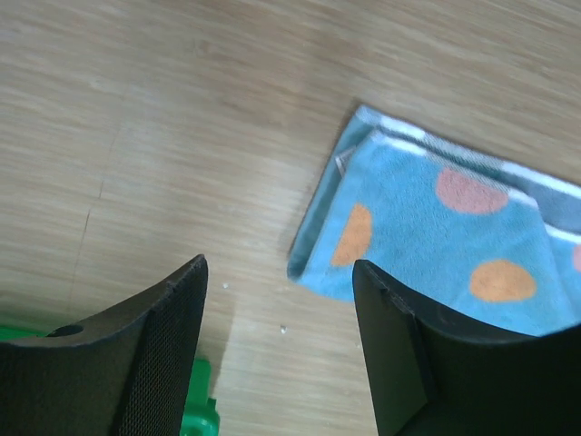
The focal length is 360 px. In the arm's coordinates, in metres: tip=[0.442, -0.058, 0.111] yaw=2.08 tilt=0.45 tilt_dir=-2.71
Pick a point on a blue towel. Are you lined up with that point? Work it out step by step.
Blue towel: at (470, 227)
Going straight down, the gripper lands at: (279, 188)
Gap right in the image ≈ 0.125 m
Gap up in the image ≈ -0.023 m
Image right, in the arm's axes = (cos(yaw), sin(yaw)) = (cos(2.08), sin(2.08)) = (-0.487, 0.873)
Image up, in the arm's axes = (-sin(yaw), cos(yaw)) = (-0.873, -0.487)
Move = gap right · image right + gap up · image up = 0.125 · (-0.487, 0.873) + (-0.023) · (-0.873, -0.487) = (-0.041, 0.120) m
Target = tip + move = (0.442, -0.058) + (-0.041, 0.120) = (0.401, 0.062) m
Distance to move = √((-0.041)² + 0.120²) = 0.127 m
Lined up (within 0.02 m)? 0.127 ≥ 0.02, so no
